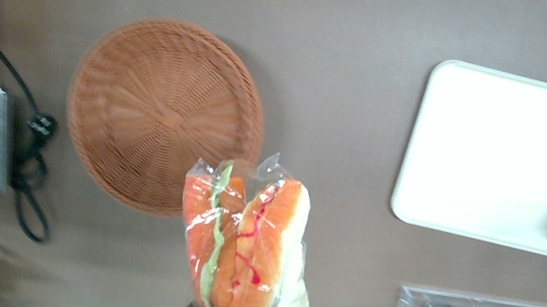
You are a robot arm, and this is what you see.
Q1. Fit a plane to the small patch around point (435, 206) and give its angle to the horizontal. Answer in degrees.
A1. 0 deg

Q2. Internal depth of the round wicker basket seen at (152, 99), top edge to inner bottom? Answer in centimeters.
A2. 3.9 centimetres

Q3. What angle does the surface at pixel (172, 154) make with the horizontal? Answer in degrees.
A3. 2 deg

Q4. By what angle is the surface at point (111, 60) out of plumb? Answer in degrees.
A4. 45 deg

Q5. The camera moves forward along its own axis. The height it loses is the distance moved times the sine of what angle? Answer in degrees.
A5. 79 deg

